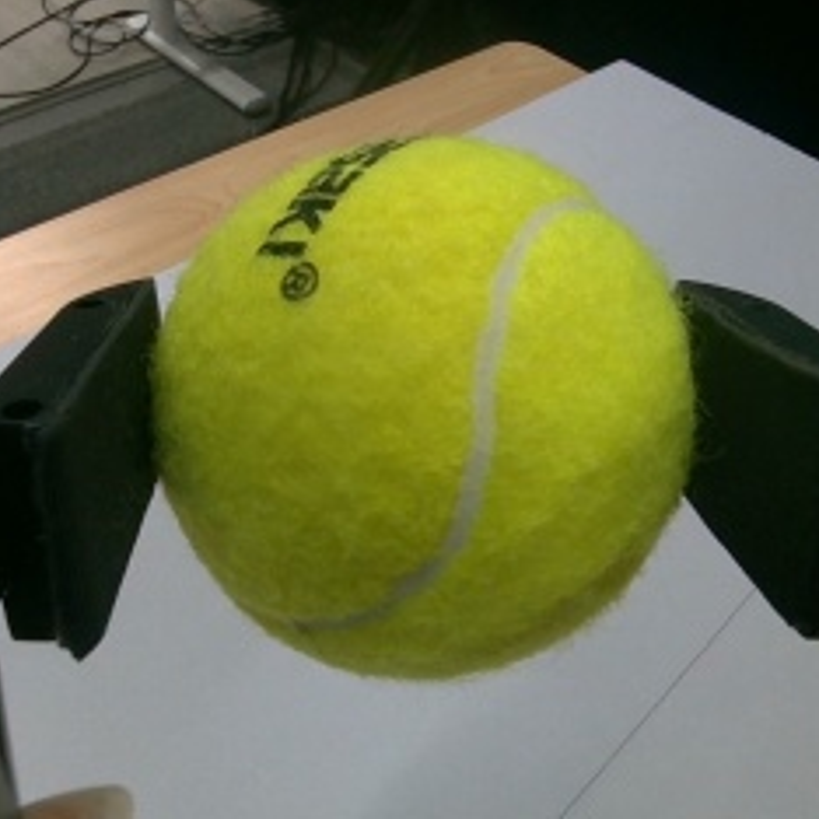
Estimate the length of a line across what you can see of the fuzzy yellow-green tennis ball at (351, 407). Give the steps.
Real size ≈ 6.6 cm
Opposite edges: (155, 407), (691, 407)
Size in the image = 691 - 155 = 536 px
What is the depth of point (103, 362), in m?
0.088
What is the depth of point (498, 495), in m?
0.079
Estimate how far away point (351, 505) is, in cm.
8.2
